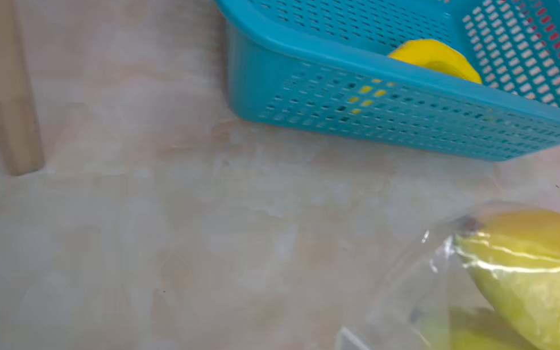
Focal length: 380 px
What depth would a depth sensor at the camera report for point [78, 224]?

The camera's distance to point [78, 224] comes out to 0.206 metres.

Compute the norm of the vector from point [513, 3] to point [444, 188].

Measured in 3D, the distance from point [513, 3] to point [444, 188] is 0.224 metres.

Of point [513, 3] and point [165, 27], which one is farther from the camera?

Comparing how far point [165, 27] and point [513, 3] are from the camera, the farther is point [513, 3].

Quick one: point [68, 183] or point [444, 188], which is farther out from the camera?

Of point [444, 188] and point [68, 183], the more remote from the camera is point [444, 188].

Let me know the depth of point [415, 201].

From the lens, point [415, 201] is about 0.296 metres away.

Need depth of point [413, 126] from the camera.

The depth of point [413, 126] is 0.270 metres.

